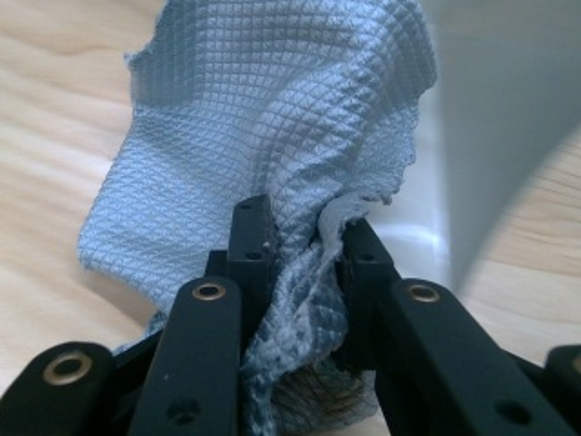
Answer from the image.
I want to know how far the bunched blue cloth at (276, 117) is from the camera. Round it.
Answer: Approximately 0.10m
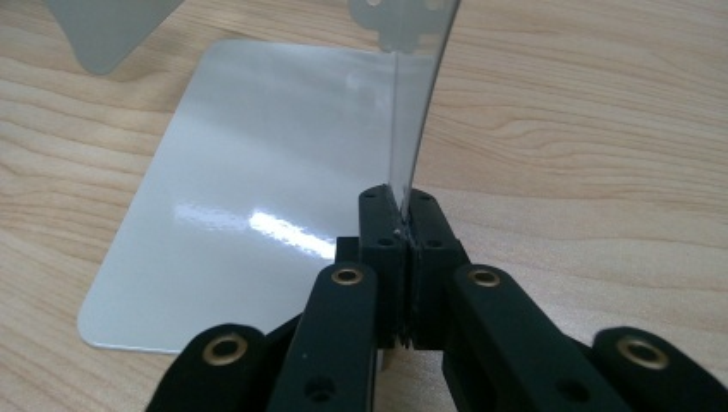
I want to know how far the glossy base plate at (232, 198) is from the camera. Round it.
Answer: Approximately 0.13m
